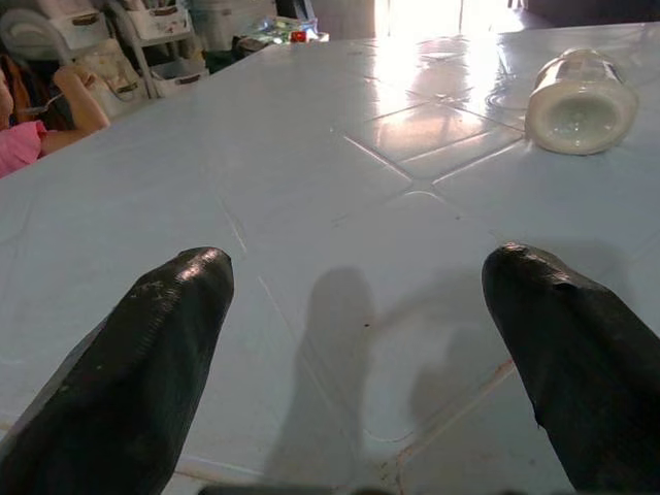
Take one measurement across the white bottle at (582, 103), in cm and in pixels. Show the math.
True size ≈ 6.0 cm
Opposite edges: (536, 87), (632, 121)
Apparent size = √((632 − 536)² + (121 − 87)²) = 102 px
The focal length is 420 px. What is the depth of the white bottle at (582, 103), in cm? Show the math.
Depth = focal length × true size ÷ apparent size = 420 × 6.0 ÷ 102 = 24.7 cm
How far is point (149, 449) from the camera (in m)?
0.065
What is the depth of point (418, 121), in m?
0.357
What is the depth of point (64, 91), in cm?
79.0
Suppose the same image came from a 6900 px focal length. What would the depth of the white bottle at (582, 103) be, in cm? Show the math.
Depth = focal length × true size ÷ apparent size = 6900 × 6.0 ÷ 102 = 405.9 cm
